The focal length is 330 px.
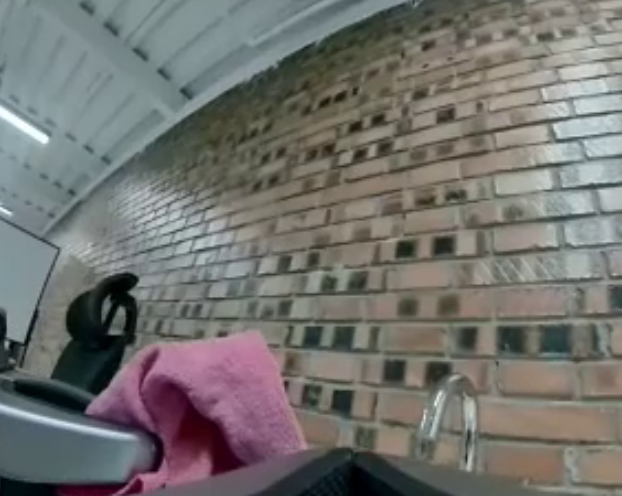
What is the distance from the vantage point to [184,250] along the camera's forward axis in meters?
1.18

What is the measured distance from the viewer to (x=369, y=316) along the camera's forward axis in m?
0.62

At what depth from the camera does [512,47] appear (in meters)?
0.72

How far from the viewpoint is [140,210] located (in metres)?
1.70

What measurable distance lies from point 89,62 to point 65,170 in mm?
1808

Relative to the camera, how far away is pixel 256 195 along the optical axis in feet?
3.45

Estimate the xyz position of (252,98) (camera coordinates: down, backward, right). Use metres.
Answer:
(-0.684, -1.485, -0.275)

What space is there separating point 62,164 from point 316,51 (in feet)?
11.19

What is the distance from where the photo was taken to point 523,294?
46.3cm

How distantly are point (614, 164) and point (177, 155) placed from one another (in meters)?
1.81

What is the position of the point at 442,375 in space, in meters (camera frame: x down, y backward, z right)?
(0.207, -0.484, 0.210)

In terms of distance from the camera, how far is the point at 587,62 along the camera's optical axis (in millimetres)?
571

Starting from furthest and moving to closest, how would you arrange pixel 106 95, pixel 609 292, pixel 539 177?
pixel 106 95 > pixel 539 177 > pixel 609 292

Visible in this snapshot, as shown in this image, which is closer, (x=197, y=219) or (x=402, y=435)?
(x=402, y=435)

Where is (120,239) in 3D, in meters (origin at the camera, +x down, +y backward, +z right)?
(-0.062, -1.710, -1.024)

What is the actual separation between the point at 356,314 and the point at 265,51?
1666 millimetres

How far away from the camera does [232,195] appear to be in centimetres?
114.6

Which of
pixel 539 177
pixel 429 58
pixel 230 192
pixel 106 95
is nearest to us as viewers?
pixel 539 177

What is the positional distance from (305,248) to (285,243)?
0.249ft

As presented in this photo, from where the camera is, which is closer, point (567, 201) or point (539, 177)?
point (567, 201)

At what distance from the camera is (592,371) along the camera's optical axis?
35.0 cm

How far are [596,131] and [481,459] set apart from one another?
2.102 feet

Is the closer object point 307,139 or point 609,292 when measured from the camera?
point 609,292
